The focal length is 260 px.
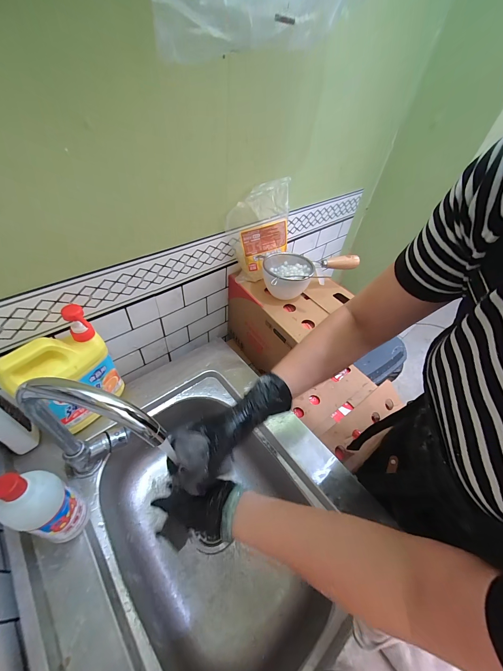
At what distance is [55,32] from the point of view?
0.25 meters

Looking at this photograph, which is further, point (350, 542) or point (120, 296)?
point (120, 296)

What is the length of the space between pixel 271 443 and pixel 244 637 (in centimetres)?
33.1

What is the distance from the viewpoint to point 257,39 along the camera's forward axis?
0.22 m

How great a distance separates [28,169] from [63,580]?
23.97 inches

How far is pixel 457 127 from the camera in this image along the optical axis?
35.37 inches

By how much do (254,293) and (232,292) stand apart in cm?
9.4

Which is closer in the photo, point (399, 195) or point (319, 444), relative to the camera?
point (319, 444)

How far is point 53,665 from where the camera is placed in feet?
1.09

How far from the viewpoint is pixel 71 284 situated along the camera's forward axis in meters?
0.44

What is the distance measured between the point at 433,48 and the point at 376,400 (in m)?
0.97

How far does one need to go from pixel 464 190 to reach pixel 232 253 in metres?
0.50

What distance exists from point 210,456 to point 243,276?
461 mm

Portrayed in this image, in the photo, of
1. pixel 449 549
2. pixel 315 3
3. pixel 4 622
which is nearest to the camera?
pixel 315 3

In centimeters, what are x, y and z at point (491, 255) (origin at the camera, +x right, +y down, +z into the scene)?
(20.3, -6.7, 21.8)

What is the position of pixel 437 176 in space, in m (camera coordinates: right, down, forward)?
(0.727, -0.621, 1.013)

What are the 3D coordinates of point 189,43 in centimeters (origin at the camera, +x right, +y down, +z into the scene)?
(-5.1, -23.8, 21.1)

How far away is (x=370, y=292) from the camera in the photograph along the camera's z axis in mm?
362

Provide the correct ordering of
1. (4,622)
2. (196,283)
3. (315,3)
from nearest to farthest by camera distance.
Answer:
(315,3)
(4,622)
(196,283)

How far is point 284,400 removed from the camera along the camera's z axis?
0.40m

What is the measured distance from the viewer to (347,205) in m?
0.92

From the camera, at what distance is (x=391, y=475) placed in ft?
1.44

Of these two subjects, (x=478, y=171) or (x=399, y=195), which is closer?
(x=478, y=171)
